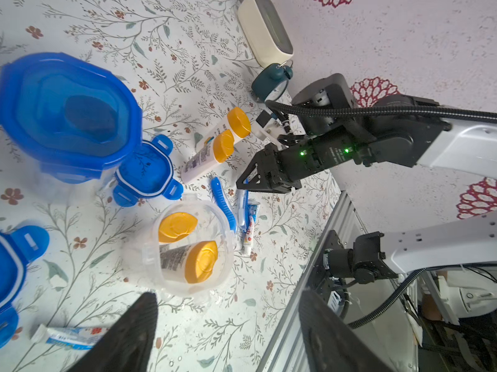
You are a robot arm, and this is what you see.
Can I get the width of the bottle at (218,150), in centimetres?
3.3 cm.
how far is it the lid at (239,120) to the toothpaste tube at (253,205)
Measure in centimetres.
17.1 cm.
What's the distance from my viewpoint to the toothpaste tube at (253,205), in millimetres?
414 mm.
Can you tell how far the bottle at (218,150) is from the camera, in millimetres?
273 mm.
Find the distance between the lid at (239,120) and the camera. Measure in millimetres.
305 mm.
